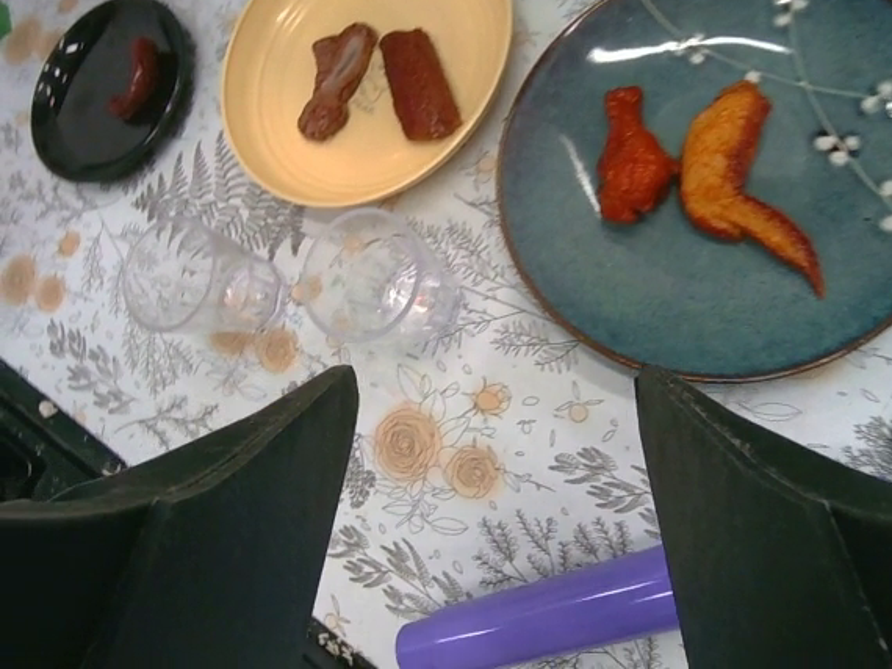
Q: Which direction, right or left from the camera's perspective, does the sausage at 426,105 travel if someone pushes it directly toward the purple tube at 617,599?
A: right
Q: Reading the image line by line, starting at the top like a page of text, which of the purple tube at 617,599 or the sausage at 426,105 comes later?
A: the purple tube
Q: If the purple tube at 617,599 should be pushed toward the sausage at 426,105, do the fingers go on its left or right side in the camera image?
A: right
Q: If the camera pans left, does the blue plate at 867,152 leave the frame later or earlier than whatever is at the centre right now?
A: earlier
